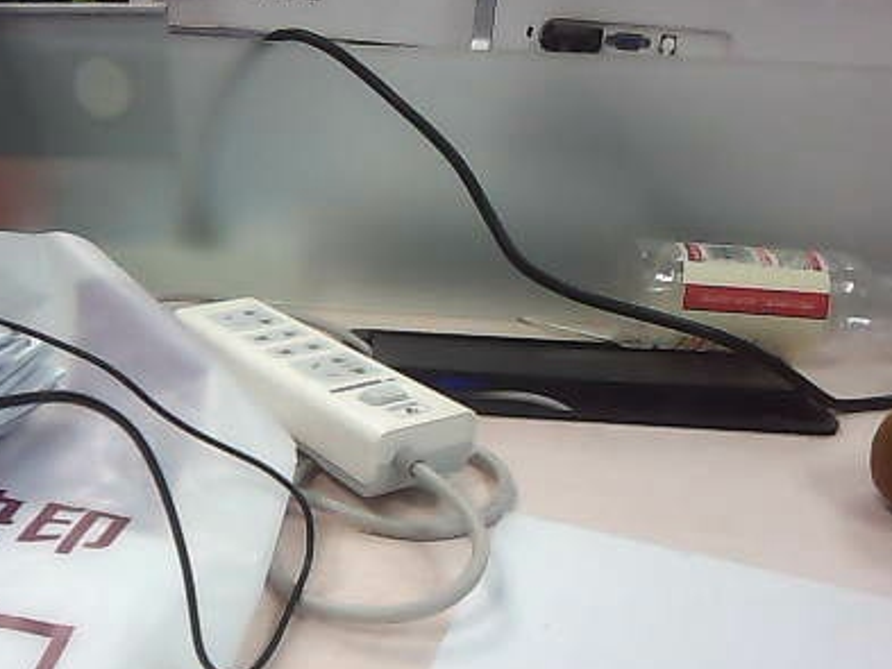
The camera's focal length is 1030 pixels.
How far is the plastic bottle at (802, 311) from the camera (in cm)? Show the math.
True size ≈ 6.0 cm
Opposite edges: (800, 355), (806, 251)
Size in pixels = √((806 - 800)² + (355 - 251)²) = 104 px
Depth = focal length · true size / size in pixels = 1030 · 6.0 / 104 = 59.4 cm
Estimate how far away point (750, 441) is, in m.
0.53
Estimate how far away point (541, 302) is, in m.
0.68
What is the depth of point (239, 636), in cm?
34.7
